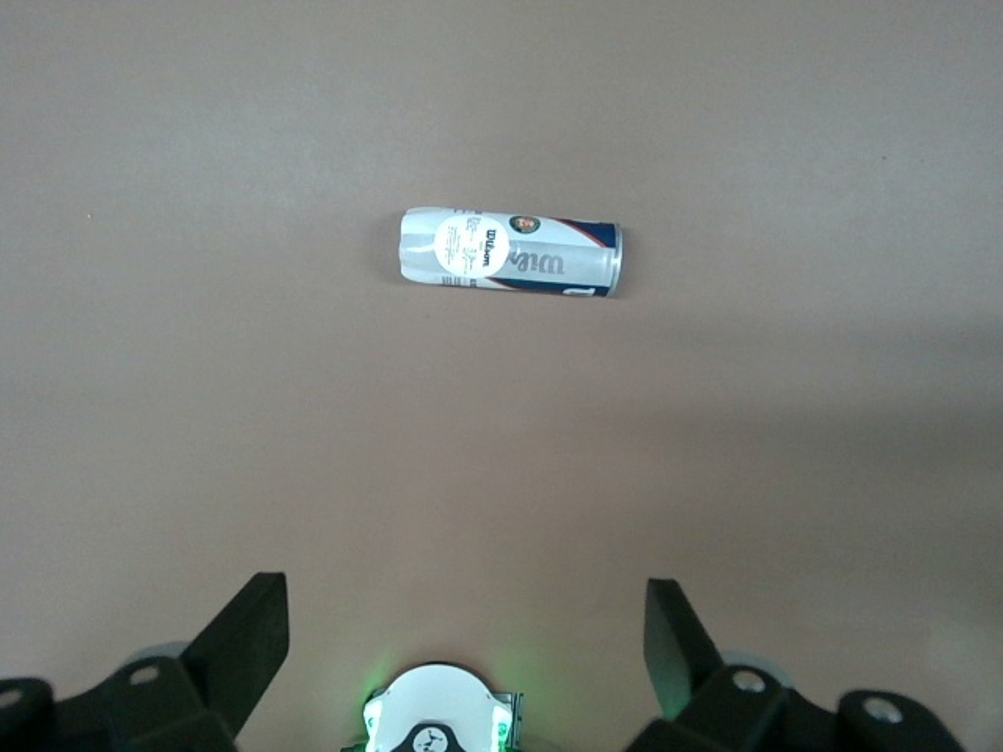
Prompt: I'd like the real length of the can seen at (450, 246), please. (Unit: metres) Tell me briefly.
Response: From one end to the other, the can seen at (450, 246) is roughly 0.211 metres.

